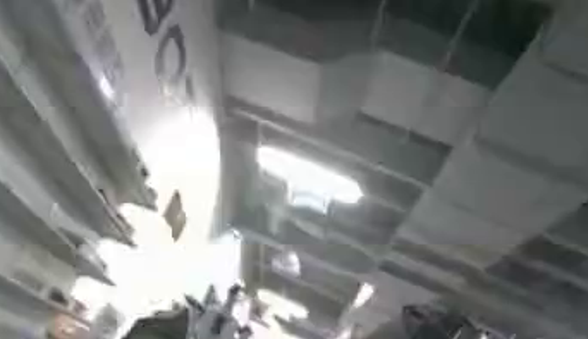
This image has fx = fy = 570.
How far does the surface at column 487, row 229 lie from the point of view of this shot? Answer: 5.84 m
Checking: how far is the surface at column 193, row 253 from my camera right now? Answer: 7.86 m
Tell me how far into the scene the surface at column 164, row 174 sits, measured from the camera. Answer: 5.36 m
